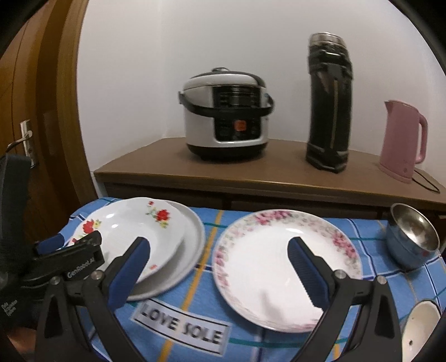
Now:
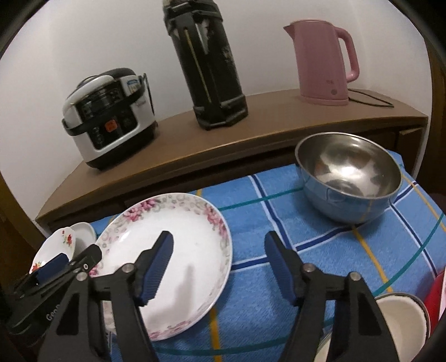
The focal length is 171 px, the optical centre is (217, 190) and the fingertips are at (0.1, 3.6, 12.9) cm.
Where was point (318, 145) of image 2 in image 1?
[400, 211]
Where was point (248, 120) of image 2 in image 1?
[348, 174]
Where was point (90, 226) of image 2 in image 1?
[190, 211]
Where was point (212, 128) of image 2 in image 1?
[323, 169]
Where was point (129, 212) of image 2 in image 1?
[261, 215]
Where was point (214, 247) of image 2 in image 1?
[339, 262]
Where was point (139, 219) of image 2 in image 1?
[267, 225]
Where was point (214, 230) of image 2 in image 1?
[338, 251]
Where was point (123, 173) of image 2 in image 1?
[240, 175]
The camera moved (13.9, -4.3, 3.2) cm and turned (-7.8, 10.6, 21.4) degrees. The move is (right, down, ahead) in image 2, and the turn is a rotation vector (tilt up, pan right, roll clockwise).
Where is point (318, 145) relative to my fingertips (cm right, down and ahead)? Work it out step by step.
In image 1: (400, 211)
Lens distortion: too large to triangulate
Depth by eye ≈ 17.5 cm
Right of the camera ≈ 12.2 cm
Down from the camera ≈ -5.5 cm
From the fingertips = (right, down, depth) − fingertips = (12.2, -5.5, 17.5) − (0.1, 3.6, 12.9) = (12.1, -9.1, 4.6) cm
Is that point where the fingertips would close? no
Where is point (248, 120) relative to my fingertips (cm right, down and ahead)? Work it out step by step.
In image 1: (348, 174)
Lens distortion: too large to triangulate
Depth by eye ≈ 30.5 cm
Right of the camera ≈ 6.0 cm
Down from the camera ≈ -13.3 cm
From the fingertips = (right, down, depth) − fingertips = (6.0, -13.3, 30.5) − (0.1, 3.6, 12.9) = (5.9, -16.9, 17.6) cm
Is that point where the fingertips would close? no
